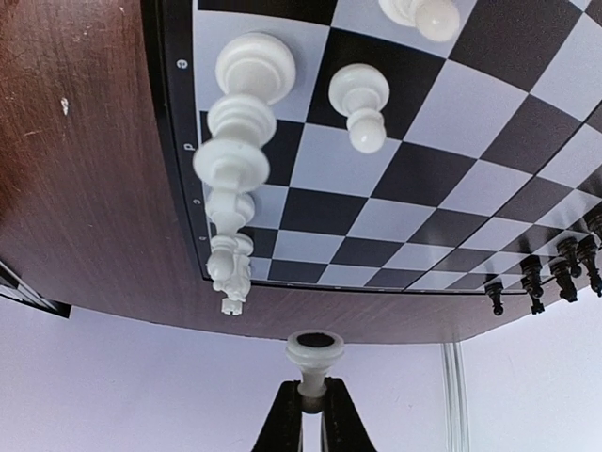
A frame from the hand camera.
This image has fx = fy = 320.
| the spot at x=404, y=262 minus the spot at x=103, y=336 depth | -9 in |
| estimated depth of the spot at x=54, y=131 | 4 in |
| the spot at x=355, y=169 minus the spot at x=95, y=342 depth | -11 in |
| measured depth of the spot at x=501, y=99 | 3 in |
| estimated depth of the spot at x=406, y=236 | 6 in |
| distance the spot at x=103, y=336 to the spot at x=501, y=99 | 21 in |
